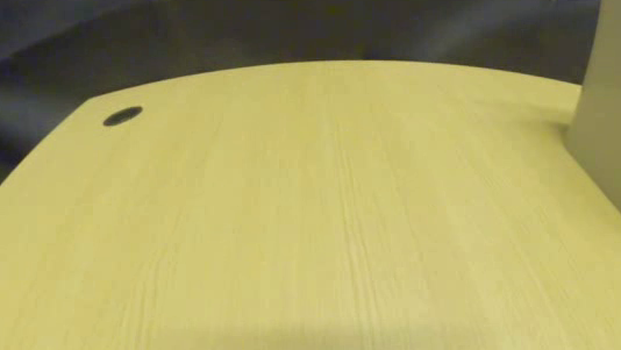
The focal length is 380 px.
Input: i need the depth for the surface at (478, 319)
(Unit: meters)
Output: Depth: 0.192 meters.
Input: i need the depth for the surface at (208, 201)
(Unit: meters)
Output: Depth: 0.313 meters.
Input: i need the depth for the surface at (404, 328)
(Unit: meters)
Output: Depth: 0.192 meters.
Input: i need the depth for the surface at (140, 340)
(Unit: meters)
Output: Depth: 0.198 meters.
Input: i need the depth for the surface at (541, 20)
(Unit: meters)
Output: Depth: 0.515 meters.
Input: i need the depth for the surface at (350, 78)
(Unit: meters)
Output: Depth: 0.543 meters.
